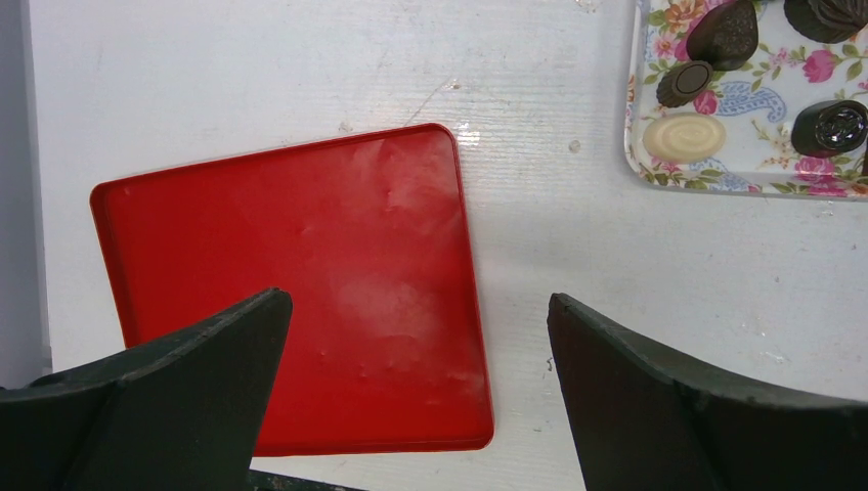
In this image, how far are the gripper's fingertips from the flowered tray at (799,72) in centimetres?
23.5 centimetres
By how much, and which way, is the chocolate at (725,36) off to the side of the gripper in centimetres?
14.8 centimetres right
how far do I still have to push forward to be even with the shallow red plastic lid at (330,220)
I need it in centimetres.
11.1 centimetres
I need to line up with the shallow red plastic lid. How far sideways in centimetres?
6.0 centimetres left
